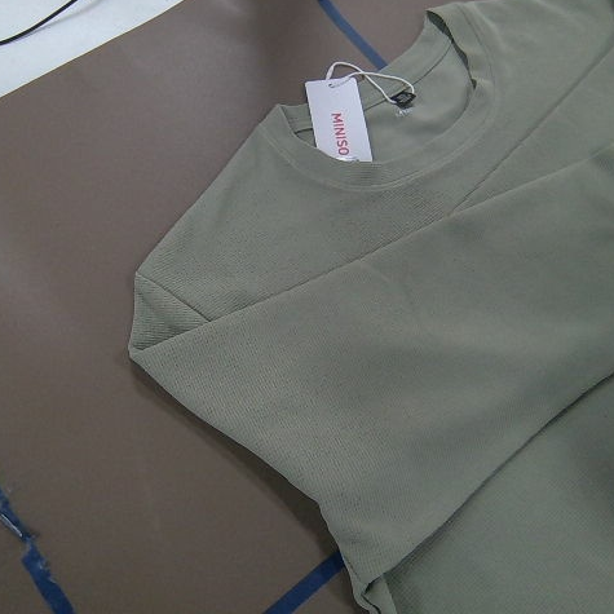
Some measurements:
* **the tag at <338, 115>_width:** 0.04 m
* **depth of the tag at <338, 115>:** 0.46 m
